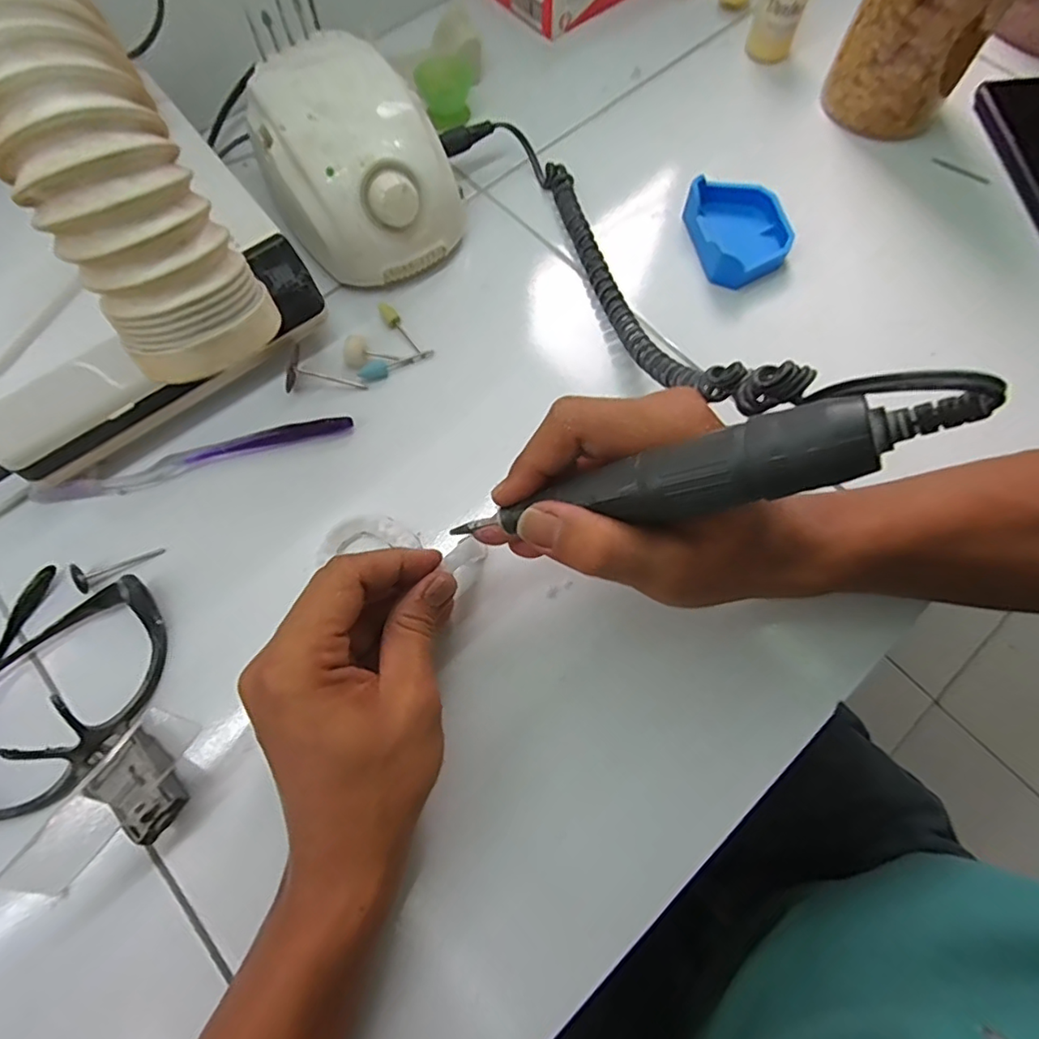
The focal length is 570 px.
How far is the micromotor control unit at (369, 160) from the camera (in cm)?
37.6
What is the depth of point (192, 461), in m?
0.339
